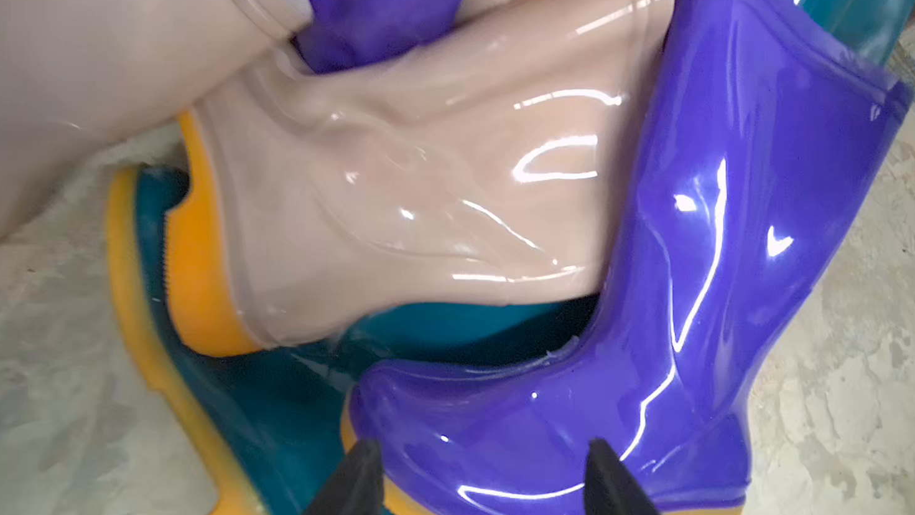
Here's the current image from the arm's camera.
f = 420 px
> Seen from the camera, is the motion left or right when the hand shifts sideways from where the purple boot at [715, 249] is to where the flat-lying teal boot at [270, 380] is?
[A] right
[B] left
[B] left
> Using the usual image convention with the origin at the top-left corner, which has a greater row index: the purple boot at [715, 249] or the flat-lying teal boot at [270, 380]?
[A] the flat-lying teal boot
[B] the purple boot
[A] the flat-lying teal boot
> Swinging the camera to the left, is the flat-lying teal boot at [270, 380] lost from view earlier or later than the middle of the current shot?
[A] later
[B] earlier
[A] later
